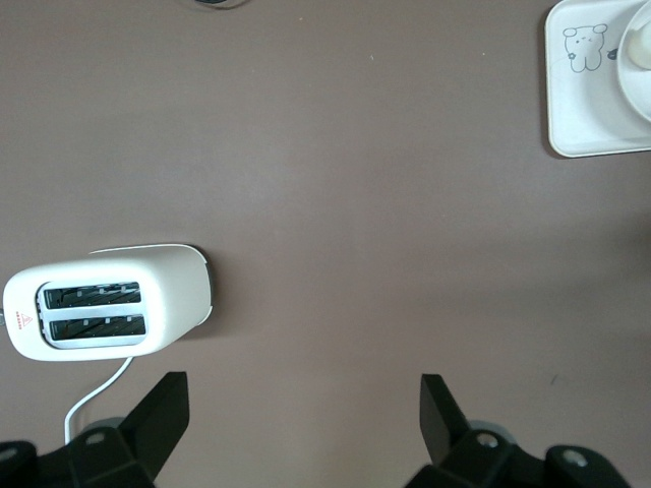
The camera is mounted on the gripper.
Question: Tell me the distance between the surface at [221, 415] and the surface at [569, 280].
Answer: About 24 inches.

Question: What's the depth to the surface at [190, 83]?
Answer: Maybe 24 inches.

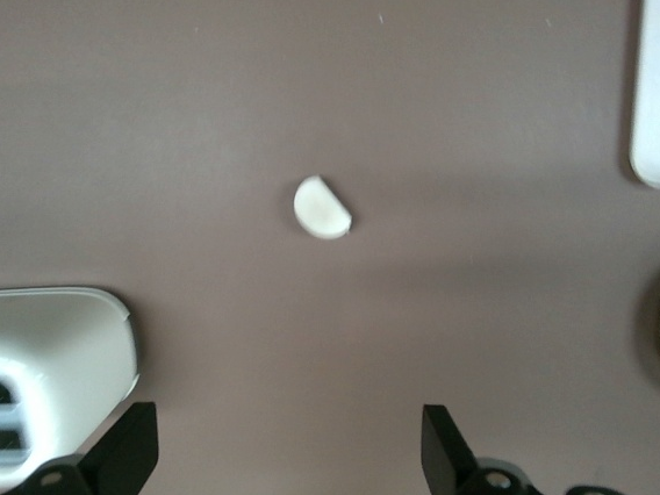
Question: Tell me the distance between the surface at [131, 186] and the surface at [617, 224].
Answer: About 20 inches.

Question: What's the depth to the surface at [529, 494]?
Answer: Maybe 4 inches.

